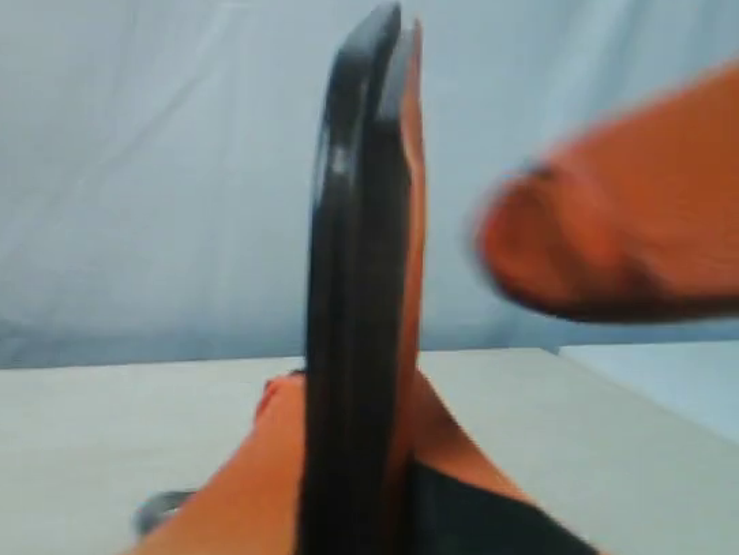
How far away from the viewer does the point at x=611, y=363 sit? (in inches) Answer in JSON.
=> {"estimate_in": 42.6}
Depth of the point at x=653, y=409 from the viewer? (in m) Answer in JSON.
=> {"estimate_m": 1.005}
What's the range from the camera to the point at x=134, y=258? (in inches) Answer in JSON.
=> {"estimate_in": 30.2}
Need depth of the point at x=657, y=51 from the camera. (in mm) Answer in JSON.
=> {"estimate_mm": 1079}
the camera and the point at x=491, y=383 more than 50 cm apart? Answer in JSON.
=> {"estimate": true}
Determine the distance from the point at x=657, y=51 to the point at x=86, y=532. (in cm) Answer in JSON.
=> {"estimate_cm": 104.2}
